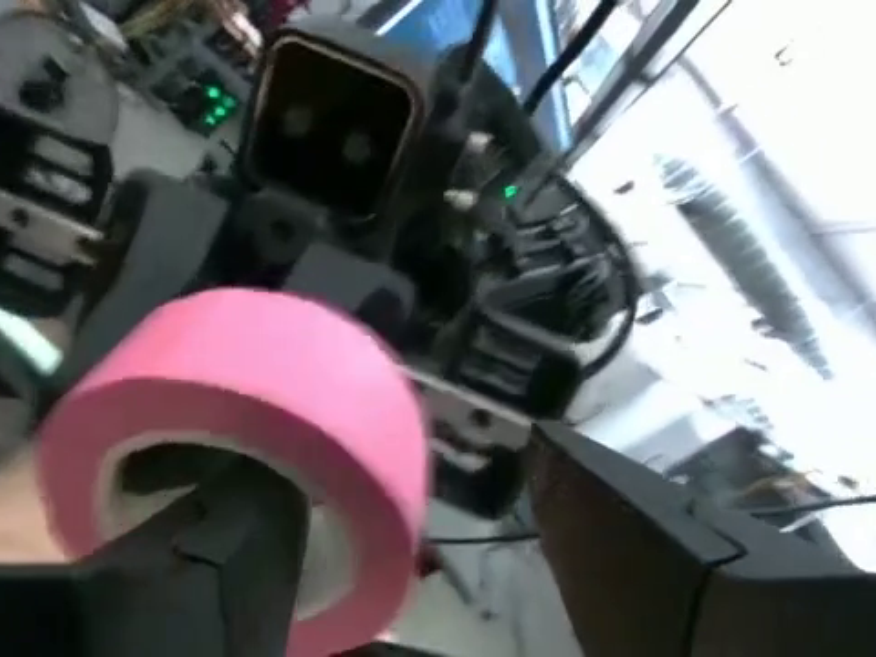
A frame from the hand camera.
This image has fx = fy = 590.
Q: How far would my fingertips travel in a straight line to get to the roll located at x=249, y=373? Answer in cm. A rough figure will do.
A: 4 cm
